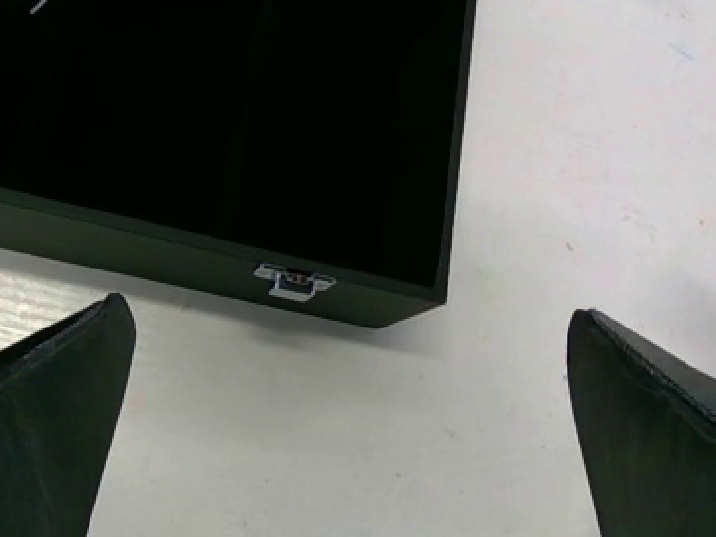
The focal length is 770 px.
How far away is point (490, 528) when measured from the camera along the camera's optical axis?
1.273ft

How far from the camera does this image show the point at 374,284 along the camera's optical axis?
0.311 m

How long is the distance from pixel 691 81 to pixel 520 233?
18.7 centimetres

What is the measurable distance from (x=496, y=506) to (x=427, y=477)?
0.041 meters

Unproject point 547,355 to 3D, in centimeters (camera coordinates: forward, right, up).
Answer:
(42.1, 10.4, -4.7)

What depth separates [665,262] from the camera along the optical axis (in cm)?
46.6

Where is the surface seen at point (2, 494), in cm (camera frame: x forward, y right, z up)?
(10.2, -4.6, -2.9)

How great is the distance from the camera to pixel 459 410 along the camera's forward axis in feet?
1.298

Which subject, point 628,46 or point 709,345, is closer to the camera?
point 709,345

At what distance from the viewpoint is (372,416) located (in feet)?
1.242

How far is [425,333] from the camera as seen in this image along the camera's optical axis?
39.8cm

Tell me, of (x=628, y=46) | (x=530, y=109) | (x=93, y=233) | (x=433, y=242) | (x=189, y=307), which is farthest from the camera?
(x=628, y=46)

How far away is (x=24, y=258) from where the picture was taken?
1.104 feet

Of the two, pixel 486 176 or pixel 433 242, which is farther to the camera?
pixel 486 176

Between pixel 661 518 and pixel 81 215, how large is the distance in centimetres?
22.7

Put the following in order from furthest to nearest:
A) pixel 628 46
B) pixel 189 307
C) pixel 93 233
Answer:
pixel 628 46 > pixel 189 307 > pixel 93 233

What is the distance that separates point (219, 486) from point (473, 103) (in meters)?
0.249

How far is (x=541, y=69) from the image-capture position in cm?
46.3

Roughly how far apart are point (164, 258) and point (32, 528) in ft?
0.674

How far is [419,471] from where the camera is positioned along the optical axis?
381 millimetres

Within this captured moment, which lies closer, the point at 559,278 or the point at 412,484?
the point at 412,484

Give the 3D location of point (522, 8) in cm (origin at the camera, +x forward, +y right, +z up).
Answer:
(46.8, 10.2, 16.1)

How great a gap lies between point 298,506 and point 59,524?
24.7 centimetres
